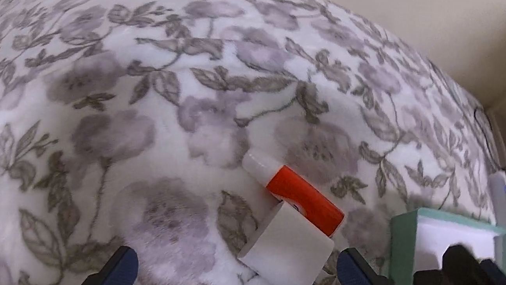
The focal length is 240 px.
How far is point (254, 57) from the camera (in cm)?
19.4
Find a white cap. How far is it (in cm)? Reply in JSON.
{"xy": [260, 165], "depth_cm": 15.2}
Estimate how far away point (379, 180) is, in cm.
18.1
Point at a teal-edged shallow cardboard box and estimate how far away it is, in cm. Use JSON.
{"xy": [403, 227], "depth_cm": 15.1}
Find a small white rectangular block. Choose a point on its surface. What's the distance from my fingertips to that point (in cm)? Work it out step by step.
Where the fingertips would meet: at (234, 240), depth ≈ 13.1 cm
Small white rectangular block: at (286, 255), depth ≈ 12.3 cm
Forward = object depth - fingertip depth = 12.3 - 13.1 = -0.8 cm
Right of the fingertips ≈ 2.8 cm
Down from the fingertips ≈ 0.7 cm
Total distance = √(forward² + right² + down²) = √((-0.8)² + 2.8² + 0.7²) = 3.0 cm
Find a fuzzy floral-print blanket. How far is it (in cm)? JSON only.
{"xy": [114, 98], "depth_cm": 16.6}
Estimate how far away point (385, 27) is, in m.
0.295
